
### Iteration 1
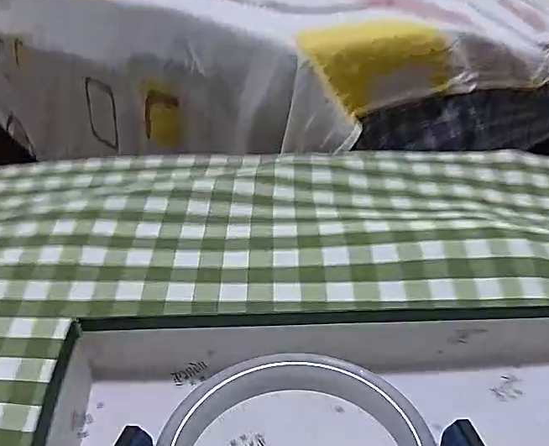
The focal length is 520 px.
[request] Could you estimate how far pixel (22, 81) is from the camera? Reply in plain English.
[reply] Pixel (22, 81) has a depth from the camera of 102.0 cm.
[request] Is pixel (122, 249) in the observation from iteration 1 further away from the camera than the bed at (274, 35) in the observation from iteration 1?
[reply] Nope.

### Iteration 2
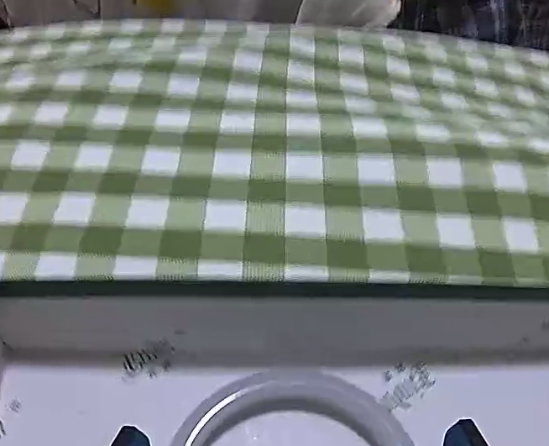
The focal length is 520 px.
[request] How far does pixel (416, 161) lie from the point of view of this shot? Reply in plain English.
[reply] The z-distance from the camera to pixel (416, 161) is 21.3 cm.
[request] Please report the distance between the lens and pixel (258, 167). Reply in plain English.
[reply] The picture puts pixel (258, 167) at a depth of 20.9 cm.
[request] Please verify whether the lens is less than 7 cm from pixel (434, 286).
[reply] Nope.
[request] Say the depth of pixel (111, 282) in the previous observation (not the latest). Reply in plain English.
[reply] Pixel (111, 282) in the previous observation (not the latest) lies at roughly 28.4 cm from the camera.

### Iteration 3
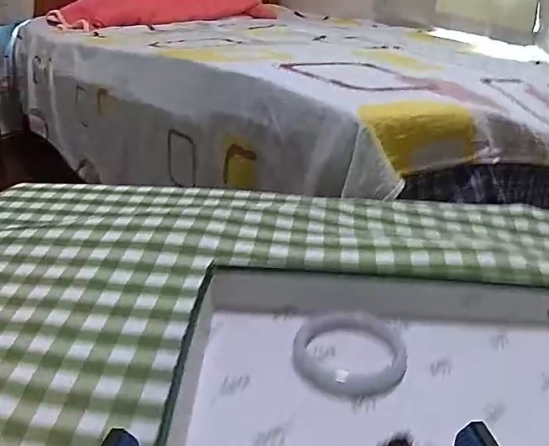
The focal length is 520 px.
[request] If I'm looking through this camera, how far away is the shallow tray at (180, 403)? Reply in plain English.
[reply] The shallow tray at (180, 403) lies at roughly 23.9 cm from the camera.
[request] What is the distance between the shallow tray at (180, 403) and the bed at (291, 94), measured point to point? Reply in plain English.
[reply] The direct distance between the shallow tray at (180, 403) and the bed at (291, 94) works out to 51.6 cm.
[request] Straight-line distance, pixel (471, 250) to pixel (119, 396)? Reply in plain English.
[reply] The actual distance between pixel (471, 250) and pixel (119, 396) is close to 30.9 cm.

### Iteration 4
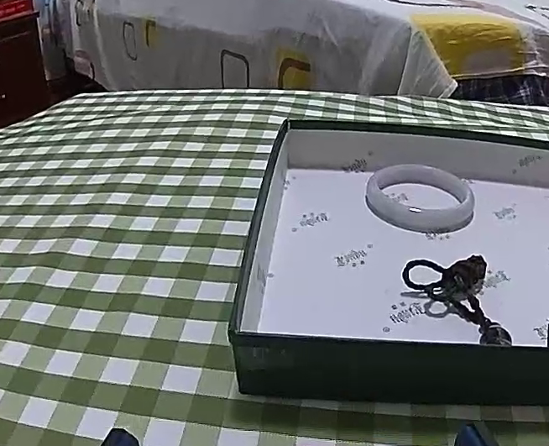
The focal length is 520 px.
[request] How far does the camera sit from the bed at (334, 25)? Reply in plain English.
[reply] From where the picture was taken, the bed at (334, 25) is about 69.1 cm away.
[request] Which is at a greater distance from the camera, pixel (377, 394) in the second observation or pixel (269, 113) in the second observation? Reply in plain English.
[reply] Between pixel (377, 394) in the second observation and pixel (269, 113) in the second observation, the more distant from the lens is pixel (269, 113) in the second observation.
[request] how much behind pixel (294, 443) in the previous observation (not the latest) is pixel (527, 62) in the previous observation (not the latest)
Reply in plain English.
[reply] From the viewpoint, pixel (527, 62) in the previous observation (not the latest) is farther than pixel (294, 443) in the previous observation (not the latest) by approximately 134.3 cm.
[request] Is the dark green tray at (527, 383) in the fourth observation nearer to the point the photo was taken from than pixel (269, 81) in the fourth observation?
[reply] Yep.
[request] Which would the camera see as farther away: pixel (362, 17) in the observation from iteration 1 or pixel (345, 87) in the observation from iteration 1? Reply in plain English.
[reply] When pixel (362, 17) in the observation from iteration 1 and pixel (345, 87) in the observation from iteration 1 are compared by camera distance, the farther is pixel (362, 17) in the observation from iteration 1.
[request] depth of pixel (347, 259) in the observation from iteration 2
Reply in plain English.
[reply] Along the camera's viewing axis, pixel (347, 259) in the observation from iteration 2 is 18.0 cm out.
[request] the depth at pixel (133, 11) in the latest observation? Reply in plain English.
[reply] Along the camera's viewing axis, pixel (133, 11) in the latest observation is 129.1 cm out.
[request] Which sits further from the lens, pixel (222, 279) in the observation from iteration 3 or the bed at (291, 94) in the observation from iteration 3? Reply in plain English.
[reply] Of the bed at (291, 94) in the observation from iteration 3 and pixel (222, 279) in the observation from iteration 3, the camera is farther from the bed at (291, 94) in the observation from iteration 3.
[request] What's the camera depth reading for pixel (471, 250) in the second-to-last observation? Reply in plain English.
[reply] The range from the camera to pixel (471, 250) in the second-to-last observation is 42.2 cm.
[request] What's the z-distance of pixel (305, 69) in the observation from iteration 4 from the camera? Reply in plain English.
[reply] Pixel (305, 69) in the observation from iteration 4 lies at roughly 76.5 cm from the camera.
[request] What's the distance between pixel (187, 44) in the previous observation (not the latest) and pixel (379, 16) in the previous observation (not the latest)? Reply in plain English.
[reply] The distance of pixel (187, 44) in the previous observation (not the latest) from pixel (379, 16) in the previous observation (not the latest) is about 135.3 cm.
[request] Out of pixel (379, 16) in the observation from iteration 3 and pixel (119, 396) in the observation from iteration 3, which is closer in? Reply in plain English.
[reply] For pixel (379, 16) in the observation from iteration 3 versus pixel (119, 396) in the observation from iteration 3, closer to the camera is pixel (119, 396) in the observation from iteration 3.
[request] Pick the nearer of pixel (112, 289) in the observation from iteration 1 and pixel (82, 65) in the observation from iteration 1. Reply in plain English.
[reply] Measured from the camera, the closer of pixel (112, 289) in the observation from iteration 1 and pixel (82, 65) in the observation from iteration 1 is pixel (112, 289) in the observation from iteration 1.
